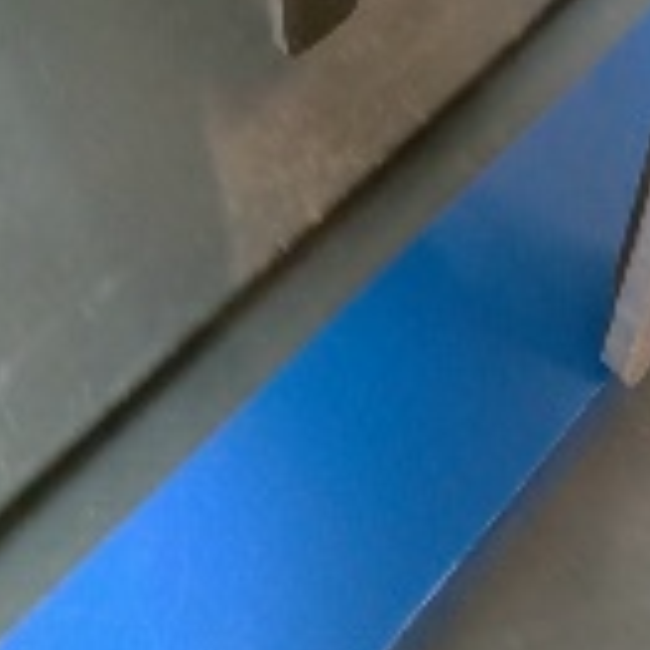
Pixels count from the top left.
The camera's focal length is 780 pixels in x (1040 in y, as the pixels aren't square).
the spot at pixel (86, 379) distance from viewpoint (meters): 0.169
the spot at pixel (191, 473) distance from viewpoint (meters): 0.152
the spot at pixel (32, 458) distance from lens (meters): 0.165
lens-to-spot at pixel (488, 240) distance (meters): 0.169
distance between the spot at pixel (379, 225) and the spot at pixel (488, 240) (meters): 0.037
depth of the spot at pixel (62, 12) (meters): 0.167
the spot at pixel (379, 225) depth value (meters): 0.198
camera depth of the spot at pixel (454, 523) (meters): 0.142
